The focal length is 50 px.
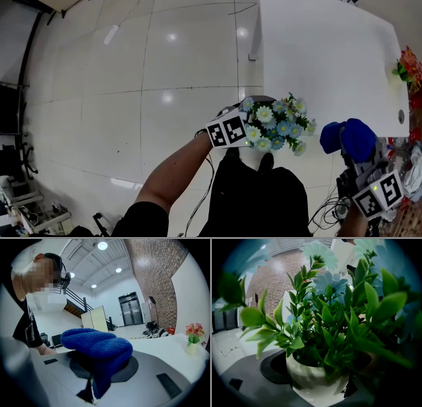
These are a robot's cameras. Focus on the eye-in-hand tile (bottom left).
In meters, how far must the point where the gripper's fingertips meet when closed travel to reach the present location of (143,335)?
2.795

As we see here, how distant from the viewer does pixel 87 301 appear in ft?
18.089

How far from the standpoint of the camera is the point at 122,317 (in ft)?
16.802

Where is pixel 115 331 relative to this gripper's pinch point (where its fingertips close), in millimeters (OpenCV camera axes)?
(925, 749, 4074)

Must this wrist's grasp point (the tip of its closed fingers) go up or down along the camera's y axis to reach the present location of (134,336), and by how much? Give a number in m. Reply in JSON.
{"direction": "down", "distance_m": 0.679}

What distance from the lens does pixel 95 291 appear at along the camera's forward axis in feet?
20.954

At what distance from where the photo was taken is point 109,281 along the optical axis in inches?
201.19

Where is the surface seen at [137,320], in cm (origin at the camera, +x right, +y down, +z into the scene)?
(327.8, -15.3, 446.4)

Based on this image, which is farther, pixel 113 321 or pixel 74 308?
pixel 113 321

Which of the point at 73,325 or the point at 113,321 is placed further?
the point at 113,321

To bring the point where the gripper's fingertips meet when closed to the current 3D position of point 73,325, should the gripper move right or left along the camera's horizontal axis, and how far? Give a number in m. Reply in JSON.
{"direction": "left", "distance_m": 2.742}

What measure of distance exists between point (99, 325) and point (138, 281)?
510.9 centimetres

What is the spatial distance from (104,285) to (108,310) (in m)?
3.430

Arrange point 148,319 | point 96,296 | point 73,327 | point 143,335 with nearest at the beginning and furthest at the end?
point 143,335 < point 148,319 < point 73,327 < point 96,296

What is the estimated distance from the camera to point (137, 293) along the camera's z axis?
13.050 ft

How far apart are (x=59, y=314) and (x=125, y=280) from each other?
7034 mm

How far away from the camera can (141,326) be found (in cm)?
348.2

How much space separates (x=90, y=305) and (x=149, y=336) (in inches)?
243.28

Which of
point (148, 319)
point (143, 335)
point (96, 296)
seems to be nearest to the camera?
point (143, 335)

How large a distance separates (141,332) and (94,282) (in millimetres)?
7203

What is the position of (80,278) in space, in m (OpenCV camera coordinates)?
(-2.684, -4.722, 4.004)

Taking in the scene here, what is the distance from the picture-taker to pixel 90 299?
233.39 inches

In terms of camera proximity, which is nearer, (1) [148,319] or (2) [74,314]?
(1) [148,319]

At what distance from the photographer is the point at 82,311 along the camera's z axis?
3.688m

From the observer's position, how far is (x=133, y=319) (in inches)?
183.78

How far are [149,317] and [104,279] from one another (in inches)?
254.02

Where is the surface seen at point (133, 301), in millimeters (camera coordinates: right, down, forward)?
(2873, -2061, 4361)
